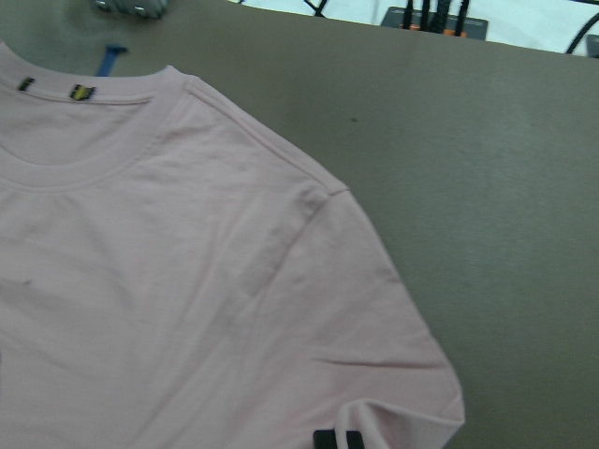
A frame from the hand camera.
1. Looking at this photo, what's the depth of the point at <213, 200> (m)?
approx. 0.262 m
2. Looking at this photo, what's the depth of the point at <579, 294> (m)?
approx. 0.218 m
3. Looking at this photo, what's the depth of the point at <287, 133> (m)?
approx. 0.275 m
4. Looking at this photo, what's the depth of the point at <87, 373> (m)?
approx. 0.231 m
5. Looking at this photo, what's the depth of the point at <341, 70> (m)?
approx. 0.288 m
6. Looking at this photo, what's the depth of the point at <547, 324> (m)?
approx. 0.215 m
